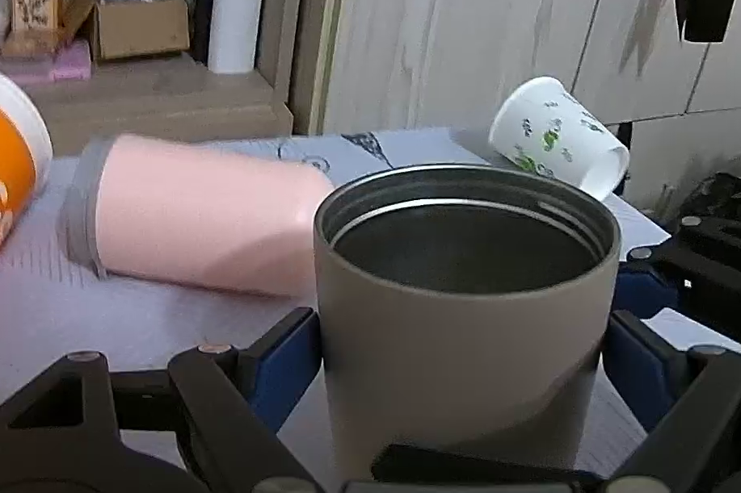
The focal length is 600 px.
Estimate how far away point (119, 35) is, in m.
0.625
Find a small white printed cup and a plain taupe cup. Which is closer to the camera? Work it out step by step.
Small white printed cup: at (541, 129), depth ≈ 40.5 cm
Plain taupe cup: at (424, 373), depth ≈ 11.5 cm
Compare the depths: 11.5 < 40.5
Closer to the camera: plain taupe cup
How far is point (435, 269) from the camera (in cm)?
17.1
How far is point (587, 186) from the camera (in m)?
0.397
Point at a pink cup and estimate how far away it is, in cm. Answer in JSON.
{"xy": [155, 209], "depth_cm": 22.4}
